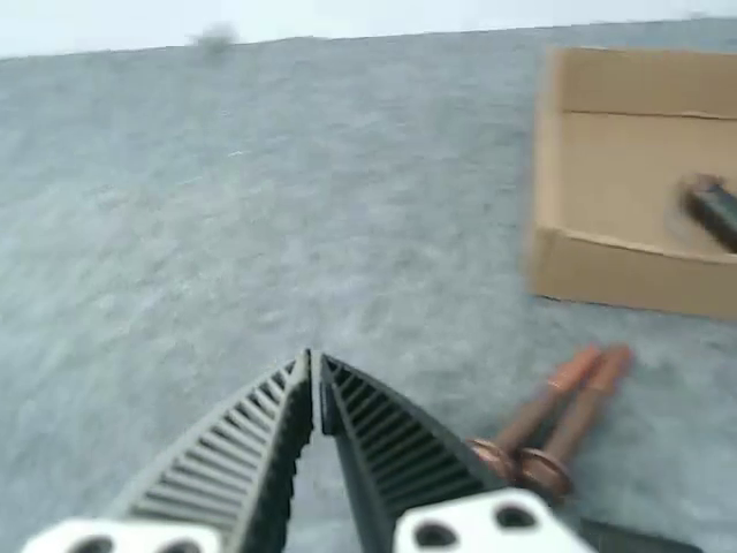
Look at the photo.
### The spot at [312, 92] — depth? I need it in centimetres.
35.3 centimetres

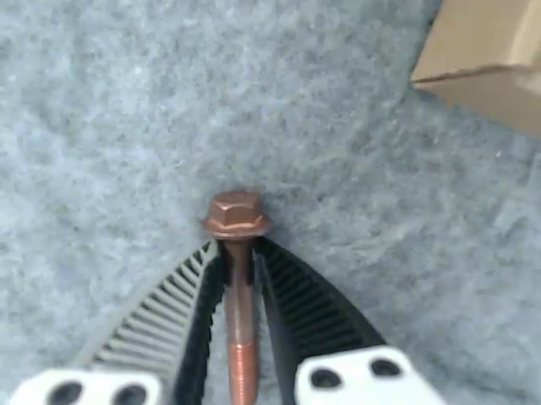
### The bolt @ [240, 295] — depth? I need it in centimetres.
11.5 centimetres

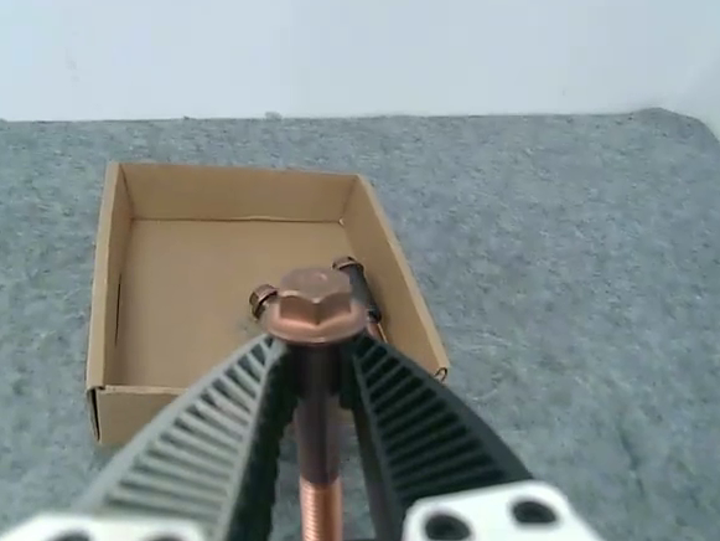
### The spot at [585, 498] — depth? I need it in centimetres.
25.7 centimetres

